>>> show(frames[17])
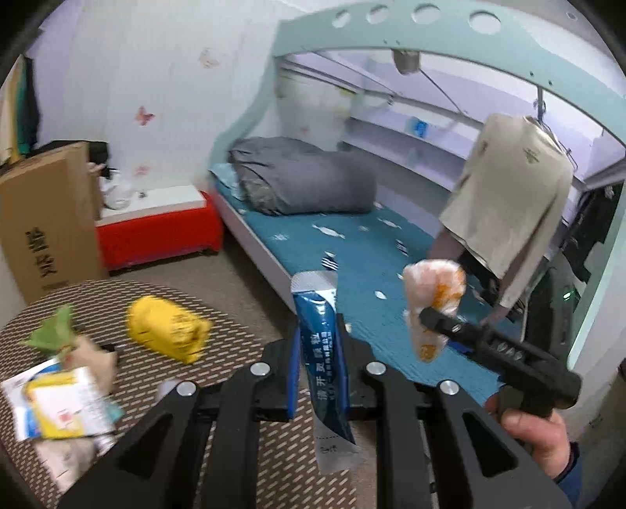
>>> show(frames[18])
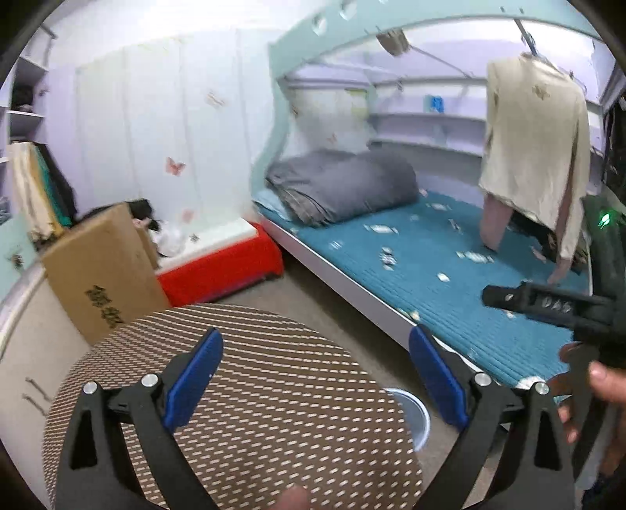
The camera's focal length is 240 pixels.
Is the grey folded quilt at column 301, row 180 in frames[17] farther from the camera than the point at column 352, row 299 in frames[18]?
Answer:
Yes.
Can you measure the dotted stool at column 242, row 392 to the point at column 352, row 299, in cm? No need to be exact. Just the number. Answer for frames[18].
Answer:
75
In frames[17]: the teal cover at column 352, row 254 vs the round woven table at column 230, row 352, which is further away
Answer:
teal cover
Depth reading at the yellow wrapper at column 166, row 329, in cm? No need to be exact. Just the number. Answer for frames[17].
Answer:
22
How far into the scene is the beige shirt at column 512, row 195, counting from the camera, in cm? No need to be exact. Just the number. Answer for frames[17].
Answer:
58
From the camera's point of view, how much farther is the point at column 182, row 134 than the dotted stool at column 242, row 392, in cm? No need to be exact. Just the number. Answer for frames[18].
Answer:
96
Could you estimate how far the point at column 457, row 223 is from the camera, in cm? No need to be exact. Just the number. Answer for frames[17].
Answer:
78
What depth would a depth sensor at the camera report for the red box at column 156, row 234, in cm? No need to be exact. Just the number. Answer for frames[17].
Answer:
113
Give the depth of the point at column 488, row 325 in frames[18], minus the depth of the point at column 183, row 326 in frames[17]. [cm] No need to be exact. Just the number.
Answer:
35
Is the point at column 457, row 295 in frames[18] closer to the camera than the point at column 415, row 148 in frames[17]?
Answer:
Yes.
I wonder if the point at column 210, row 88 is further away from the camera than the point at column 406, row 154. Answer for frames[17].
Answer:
No.
